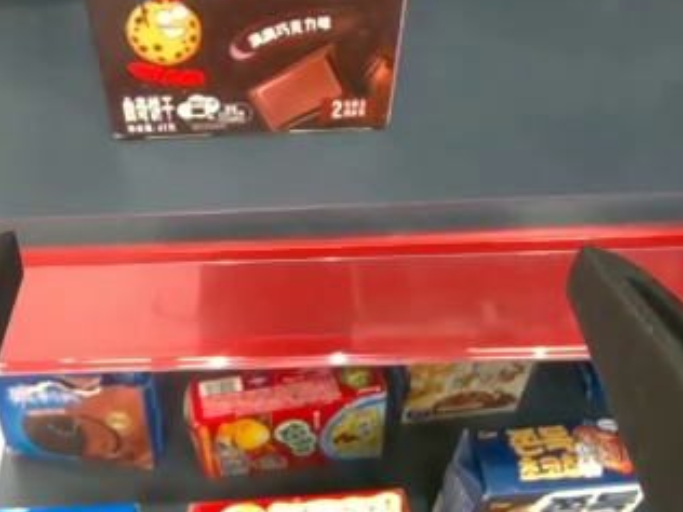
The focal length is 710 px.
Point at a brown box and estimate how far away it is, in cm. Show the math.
Pixel: (245, 5)
Edges: (94, 22), (400, 22)
Apparent size = 400 - 94 = 306 px
Real size ≈ 8.8 cm
Distance = focal length × real size / apparent size = 710 × 8.8 / 306 = 20.4 cm
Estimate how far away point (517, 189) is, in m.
0.209
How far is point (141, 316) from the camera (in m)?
0.214
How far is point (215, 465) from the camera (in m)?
0.564
